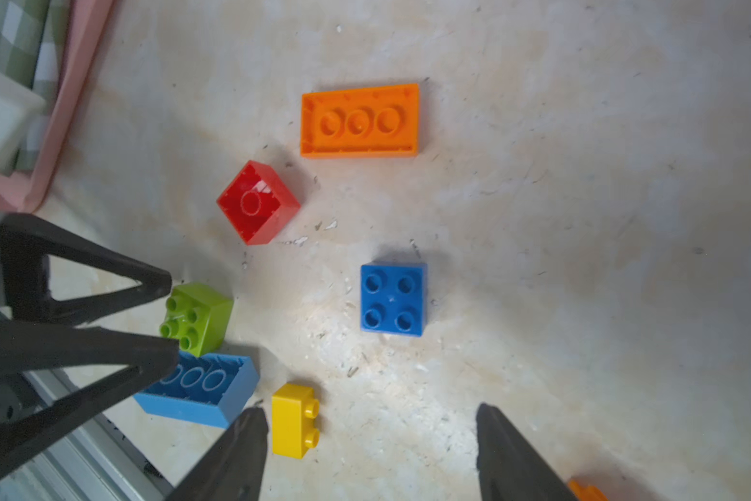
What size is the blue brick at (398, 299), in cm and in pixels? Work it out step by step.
True size ≈ 3.2 cm
Edges: (361, 299), (425, 299)
Size in pixels = 425 − 361 = 64 px
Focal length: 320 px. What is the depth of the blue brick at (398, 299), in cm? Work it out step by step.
Distance = focal length × true size ÷ size in pixels = 320 × 3.2 ÷ 64 = 16.0 cm
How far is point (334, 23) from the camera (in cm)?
18.5
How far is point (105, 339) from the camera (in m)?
0.131
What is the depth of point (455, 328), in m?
0.167
